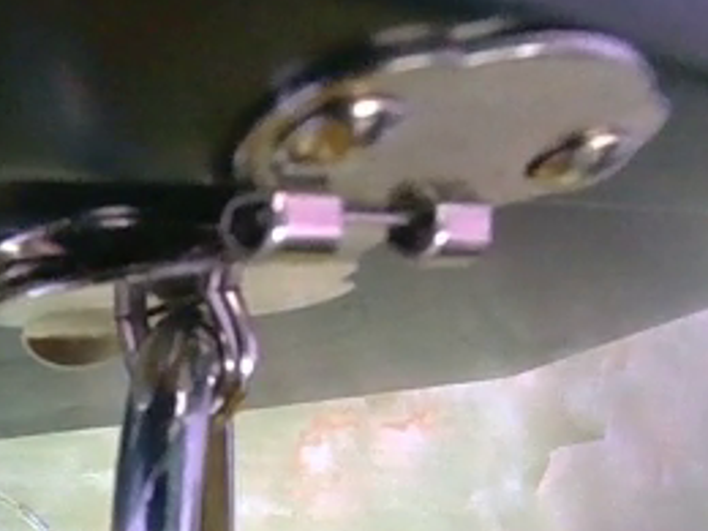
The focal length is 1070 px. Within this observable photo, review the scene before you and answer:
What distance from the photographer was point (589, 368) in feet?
0.726

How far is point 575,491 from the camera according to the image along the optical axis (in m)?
0.207

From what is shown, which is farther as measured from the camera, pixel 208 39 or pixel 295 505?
pixel 295 505

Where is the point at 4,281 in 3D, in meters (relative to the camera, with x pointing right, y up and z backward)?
(-0.024, -0.001, -0.070)

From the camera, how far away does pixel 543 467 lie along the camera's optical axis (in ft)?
0.661

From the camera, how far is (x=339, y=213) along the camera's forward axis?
66 mm

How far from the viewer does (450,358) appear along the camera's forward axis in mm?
155

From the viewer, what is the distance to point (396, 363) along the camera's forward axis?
0.484ft

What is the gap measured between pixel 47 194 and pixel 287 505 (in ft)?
0.333

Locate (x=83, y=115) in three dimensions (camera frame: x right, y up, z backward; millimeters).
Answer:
(-14, 8, -54)

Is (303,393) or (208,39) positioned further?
(303,393)

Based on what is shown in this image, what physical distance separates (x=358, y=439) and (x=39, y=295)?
0.105 meters

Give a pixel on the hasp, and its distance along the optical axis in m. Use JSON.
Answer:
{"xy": [453, 126], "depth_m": 0.063}

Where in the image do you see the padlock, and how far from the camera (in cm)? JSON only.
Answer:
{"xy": [167, 526], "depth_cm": 6.3}

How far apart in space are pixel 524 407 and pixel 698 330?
0.240 feet

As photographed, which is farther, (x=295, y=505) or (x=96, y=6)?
(x=295, y=505)

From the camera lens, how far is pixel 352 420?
16.8 cm

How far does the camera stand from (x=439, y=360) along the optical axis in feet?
0.508
